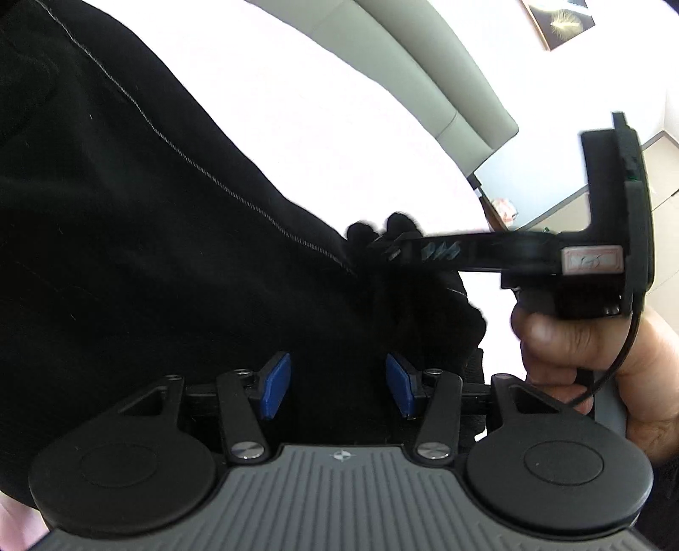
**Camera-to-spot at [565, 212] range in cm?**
161.2 cm

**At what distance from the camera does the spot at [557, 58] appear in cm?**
97.2 cm

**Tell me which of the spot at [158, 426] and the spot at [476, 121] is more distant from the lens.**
the spot at [476, 121]

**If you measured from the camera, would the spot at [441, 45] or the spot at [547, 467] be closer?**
the spot at [547, 467]

